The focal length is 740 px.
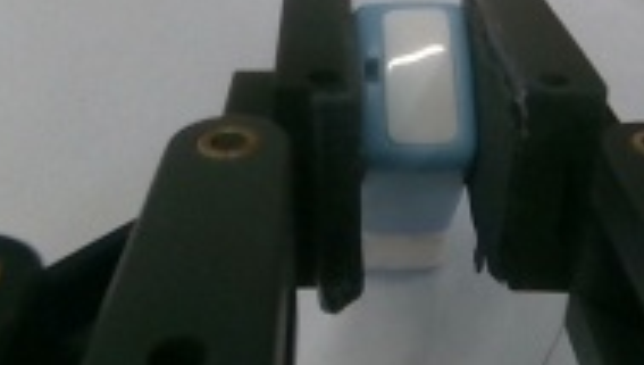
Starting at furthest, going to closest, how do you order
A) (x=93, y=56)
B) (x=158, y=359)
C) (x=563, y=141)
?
(x=93, y=56) > (x=563, y=141) > (x=158, y=359)

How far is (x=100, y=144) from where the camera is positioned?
157mm

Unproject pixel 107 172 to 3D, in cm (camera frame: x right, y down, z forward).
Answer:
(-4.4, -0.2, 15.5)

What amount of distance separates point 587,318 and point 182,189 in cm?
4.8

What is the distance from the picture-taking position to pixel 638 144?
0.079m

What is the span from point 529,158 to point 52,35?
12.1 cm

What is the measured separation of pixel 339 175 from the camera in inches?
3.54

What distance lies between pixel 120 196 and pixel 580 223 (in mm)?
97

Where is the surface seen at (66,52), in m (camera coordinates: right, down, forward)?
(-0.057, -0.029, 0.164)

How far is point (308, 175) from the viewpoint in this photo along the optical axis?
90 millimetres

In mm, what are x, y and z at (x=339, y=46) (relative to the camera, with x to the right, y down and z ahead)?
(2, -18, 95)

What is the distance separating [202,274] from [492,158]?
0.046 m

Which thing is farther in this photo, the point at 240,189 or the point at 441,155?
the point at 441,155

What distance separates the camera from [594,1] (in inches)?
5.96

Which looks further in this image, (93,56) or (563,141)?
(93,56)

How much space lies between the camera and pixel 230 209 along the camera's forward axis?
0.230ft

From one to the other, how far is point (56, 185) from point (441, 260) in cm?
8.0

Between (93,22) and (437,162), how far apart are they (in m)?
0.100

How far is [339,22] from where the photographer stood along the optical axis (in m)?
0.101

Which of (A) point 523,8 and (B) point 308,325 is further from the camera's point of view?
(B) point 308,325

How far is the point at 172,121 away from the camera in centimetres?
15.6

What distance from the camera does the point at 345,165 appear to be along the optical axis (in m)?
0.090

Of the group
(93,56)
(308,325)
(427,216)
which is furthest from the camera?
(93,56)
